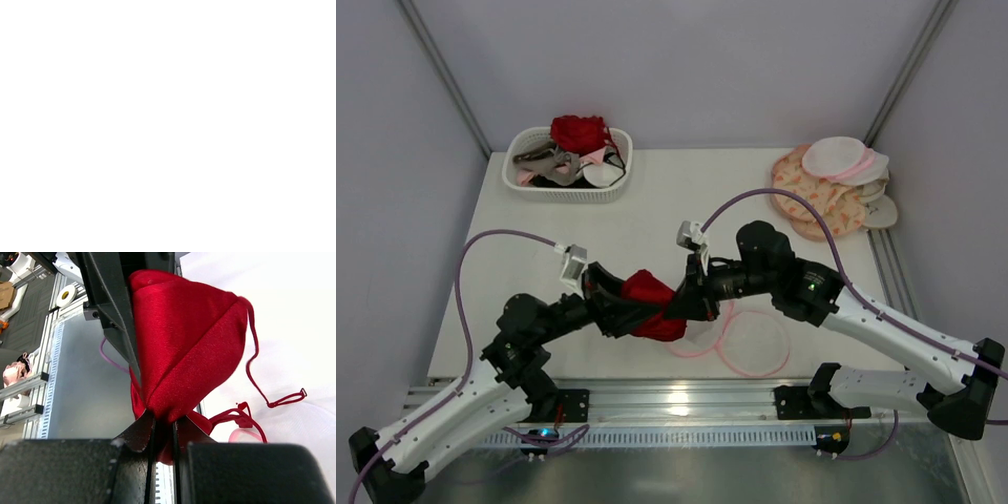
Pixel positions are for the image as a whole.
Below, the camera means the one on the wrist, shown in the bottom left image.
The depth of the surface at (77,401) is 0.598m.
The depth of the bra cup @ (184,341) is 0.103m.
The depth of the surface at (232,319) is 0.105m.
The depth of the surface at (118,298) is 0.118m.
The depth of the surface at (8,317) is 2.990m.
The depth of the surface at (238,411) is 0.392m.
